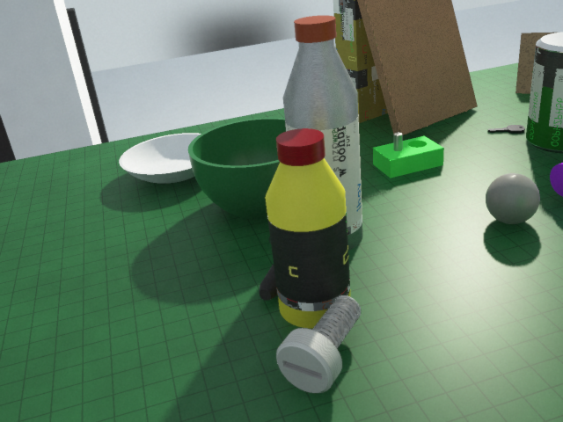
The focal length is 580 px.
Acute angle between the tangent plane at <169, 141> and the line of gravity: 37°
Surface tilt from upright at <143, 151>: 39°
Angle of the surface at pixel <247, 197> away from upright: 17°
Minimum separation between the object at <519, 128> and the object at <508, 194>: 18.2 centimetres
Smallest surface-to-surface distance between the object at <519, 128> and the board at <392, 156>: 9.2 centimetres
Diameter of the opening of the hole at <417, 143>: 2.0 centimetres
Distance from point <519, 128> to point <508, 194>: 22.8 centimetres
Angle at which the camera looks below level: 28°
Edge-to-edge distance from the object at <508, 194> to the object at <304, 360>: 17.1 centimetres
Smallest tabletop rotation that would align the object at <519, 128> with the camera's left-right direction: 6°
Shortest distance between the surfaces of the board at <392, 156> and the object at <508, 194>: 10.4 centimetres
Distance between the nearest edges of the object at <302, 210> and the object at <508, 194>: 14.9 centimetres
